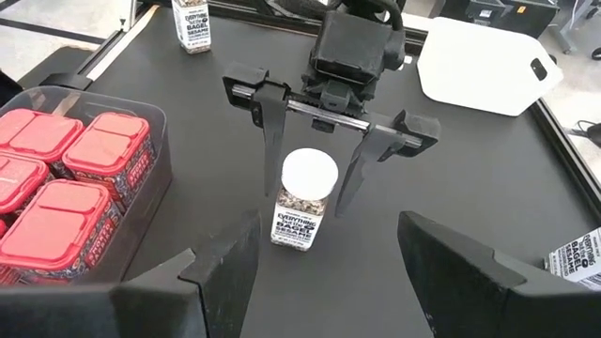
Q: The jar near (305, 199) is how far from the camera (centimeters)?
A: About 23.6 cm.
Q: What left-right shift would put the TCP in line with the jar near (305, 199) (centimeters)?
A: Left by 0.8 cm.
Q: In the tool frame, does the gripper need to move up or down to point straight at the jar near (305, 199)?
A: Down.
